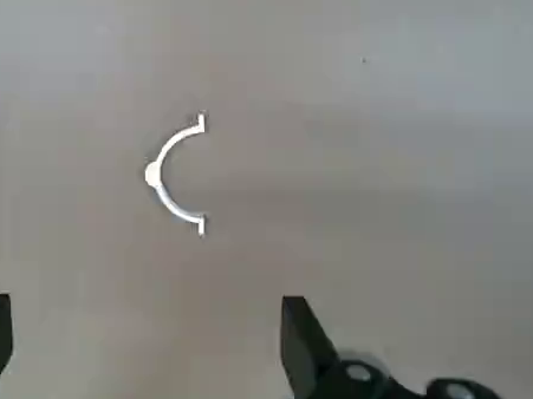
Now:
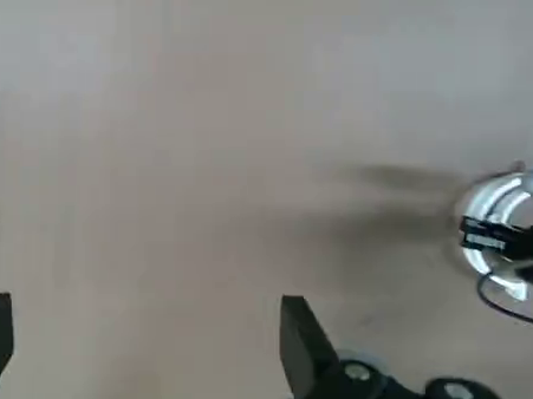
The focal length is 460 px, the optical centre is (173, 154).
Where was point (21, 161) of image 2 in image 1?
[19, 174]
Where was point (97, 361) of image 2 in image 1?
[98, 385]
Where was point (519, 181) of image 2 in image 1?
out of view
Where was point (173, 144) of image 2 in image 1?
[184, 160]
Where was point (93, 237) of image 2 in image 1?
[96, 257]
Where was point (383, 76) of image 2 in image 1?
[415, 91]
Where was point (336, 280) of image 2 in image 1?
[353, 306]
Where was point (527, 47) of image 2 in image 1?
out of view
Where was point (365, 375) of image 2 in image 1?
on the gripper
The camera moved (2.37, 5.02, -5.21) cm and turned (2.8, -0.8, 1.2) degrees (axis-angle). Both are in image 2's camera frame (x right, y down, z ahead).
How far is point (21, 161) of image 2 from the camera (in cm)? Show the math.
In image 1: (19, 174)
Lens distortion: small
With the camera's turn undone = (19, 174) rotated by (-2.8, 0.8, -1.2) degrees = (26, 200)
Disparity in y = 200 - 161 = 39 px
Pixels from centre = 200 - 154 = 46 px
Depth = (focal length * move down - pixels from centre * move ahead) / disparity = (460 * 5.02 - 46 * (-5.21)) / 39 = (2309.2 - (-239.66)) / 39 = 2548.86 / 39 = 65.4 cm
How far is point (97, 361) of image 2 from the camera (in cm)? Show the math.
In image 1: (98, 385)
Lens distortion: small
With the camera's turn undone = (98, 385) rotated by (-2.8, 0.8, -1.2) degrees = (108, 415)
Disparity in y = 415 - 361 = 54 px
Pixels from centre = 415 - 154 = 261 px
Depth = (focal length * move down - pixels from centre * move ahead) / disparity = (460 * 5.02 - 261 * (-5.21)) / 54 = (2309.2 - (-1359.81)) / 54 = 3669.01 / 54 = 67.9 cm
